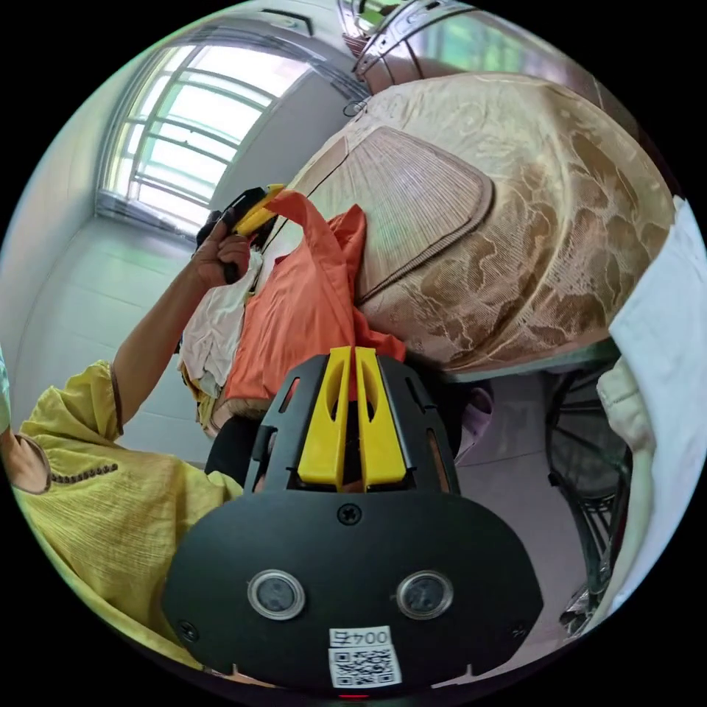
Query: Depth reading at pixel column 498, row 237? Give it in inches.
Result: 5.6
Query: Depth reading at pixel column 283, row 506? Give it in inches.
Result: 1.8
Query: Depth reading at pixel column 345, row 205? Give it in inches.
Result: 16.2
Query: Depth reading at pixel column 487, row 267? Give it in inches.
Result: 6.2
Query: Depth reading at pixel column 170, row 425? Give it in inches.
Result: 63.2
